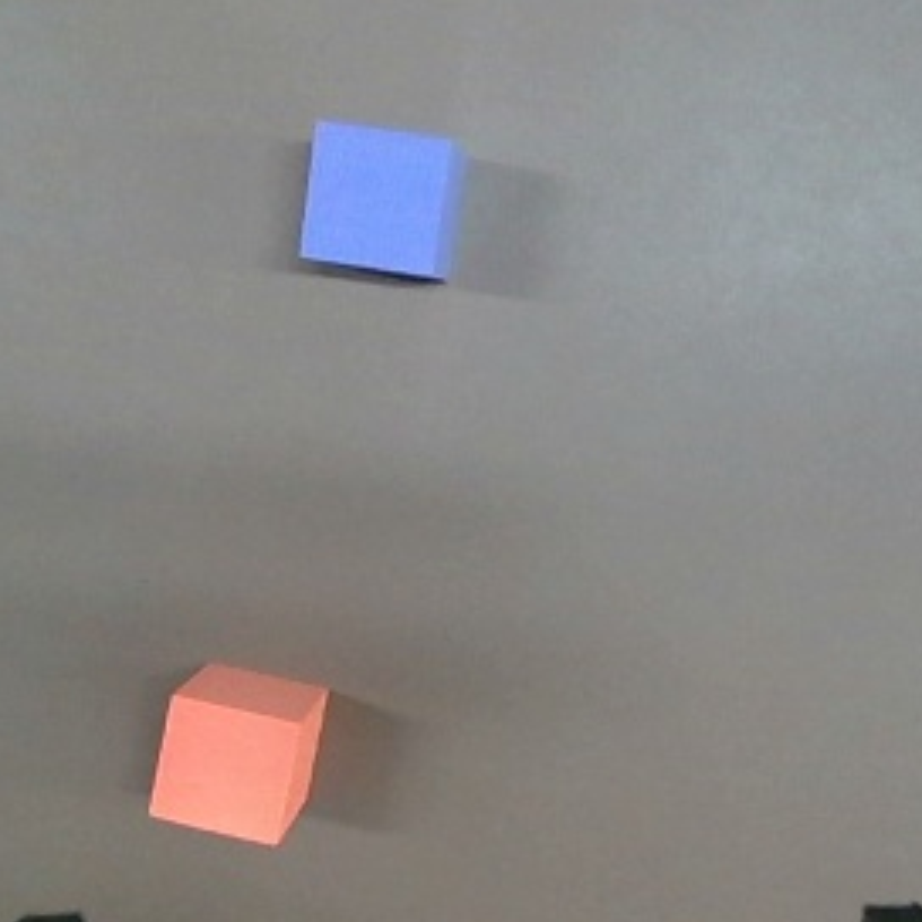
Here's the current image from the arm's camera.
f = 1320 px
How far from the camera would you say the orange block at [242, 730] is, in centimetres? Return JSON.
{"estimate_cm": 59.9}
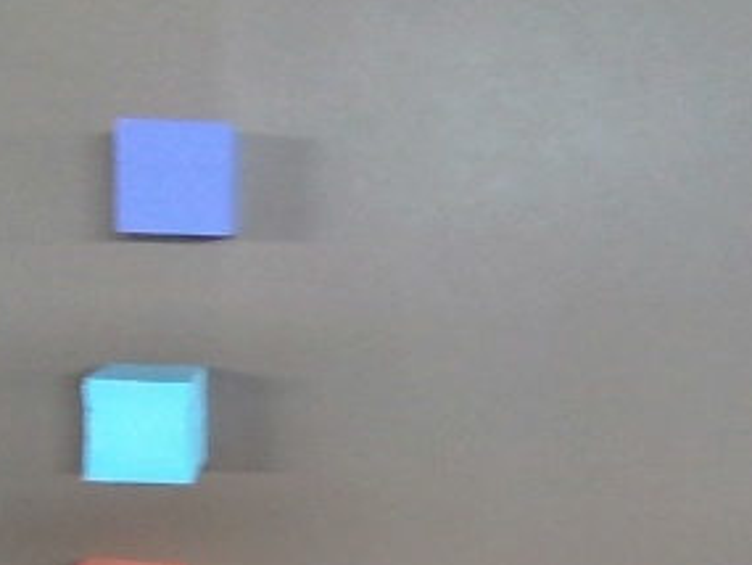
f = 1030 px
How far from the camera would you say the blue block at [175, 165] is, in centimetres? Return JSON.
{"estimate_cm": 54.1}
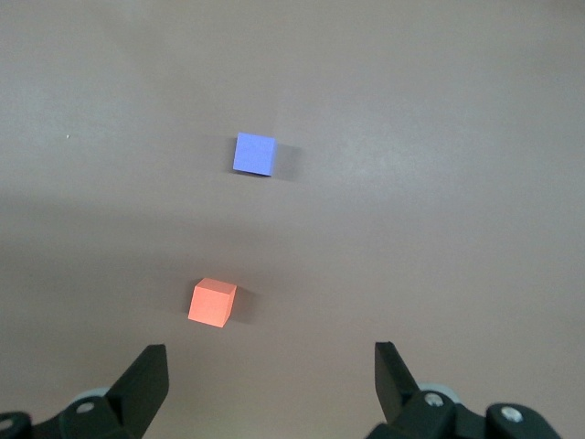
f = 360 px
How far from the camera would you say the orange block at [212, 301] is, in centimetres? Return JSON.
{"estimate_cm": 59.9}
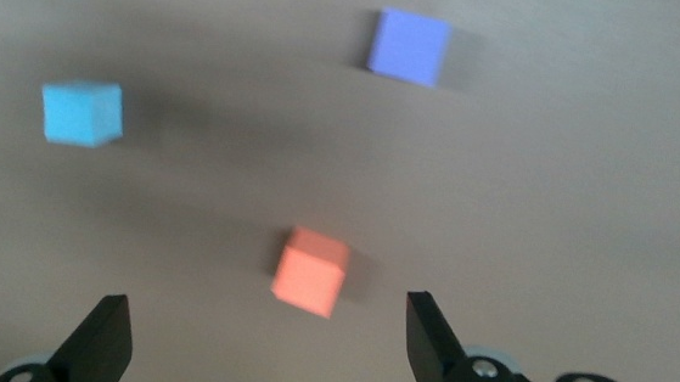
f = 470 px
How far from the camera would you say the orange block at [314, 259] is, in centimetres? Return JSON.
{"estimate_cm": 50.3}
